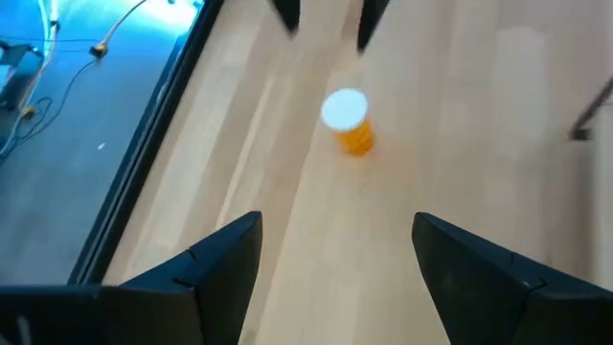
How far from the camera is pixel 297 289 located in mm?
319

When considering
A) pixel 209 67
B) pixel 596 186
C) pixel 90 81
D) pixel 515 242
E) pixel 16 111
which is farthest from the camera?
pixel 16 111

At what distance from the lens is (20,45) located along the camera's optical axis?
112.35 inches

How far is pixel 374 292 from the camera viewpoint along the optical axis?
0.962 feet

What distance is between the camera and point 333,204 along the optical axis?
34.0cm

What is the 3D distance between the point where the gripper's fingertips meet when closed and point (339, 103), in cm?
21.8

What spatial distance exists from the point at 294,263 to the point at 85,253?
0.292 meters

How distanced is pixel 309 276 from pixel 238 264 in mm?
253

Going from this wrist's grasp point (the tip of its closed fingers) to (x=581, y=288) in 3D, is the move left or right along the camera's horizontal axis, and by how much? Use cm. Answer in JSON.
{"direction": "right", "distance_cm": 4.2}

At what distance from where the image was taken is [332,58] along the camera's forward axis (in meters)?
0.419

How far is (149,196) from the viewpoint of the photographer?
43.6 centimetres

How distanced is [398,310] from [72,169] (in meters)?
2.435

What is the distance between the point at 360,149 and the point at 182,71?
1.102 feet

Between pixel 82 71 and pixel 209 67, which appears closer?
pixel 209 67

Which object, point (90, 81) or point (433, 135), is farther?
point (90, 81)

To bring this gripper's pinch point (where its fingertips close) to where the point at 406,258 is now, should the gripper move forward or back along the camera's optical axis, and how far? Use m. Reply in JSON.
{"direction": "forward", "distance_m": 0.185}

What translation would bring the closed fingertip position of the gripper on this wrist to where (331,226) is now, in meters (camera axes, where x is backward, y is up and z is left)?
(-0.222, -0.036, -0.014)

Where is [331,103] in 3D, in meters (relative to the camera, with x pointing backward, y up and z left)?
(-0.310, 0.071, -0.022)

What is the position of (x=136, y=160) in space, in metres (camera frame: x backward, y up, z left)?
(-0.452, 0.022, 0.253)

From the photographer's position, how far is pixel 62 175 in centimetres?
206.0

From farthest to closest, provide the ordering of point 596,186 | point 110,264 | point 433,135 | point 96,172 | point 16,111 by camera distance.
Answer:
point 16,111
point 96,172
point 110,264
point 433,135
point 596,186

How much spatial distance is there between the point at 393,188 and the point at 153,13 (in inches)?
112.25

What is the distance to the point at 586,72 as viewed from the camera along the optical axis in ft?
0.994

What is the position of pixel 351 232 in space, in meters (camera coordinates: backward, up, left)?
(-0.322, -0.059, -0.044)

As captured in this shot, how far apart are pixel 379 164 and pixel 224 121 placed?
0.233m

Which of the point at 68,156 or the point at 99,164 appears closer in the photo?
the point at 99,164

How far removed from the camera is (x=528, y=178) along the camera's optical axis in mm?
285
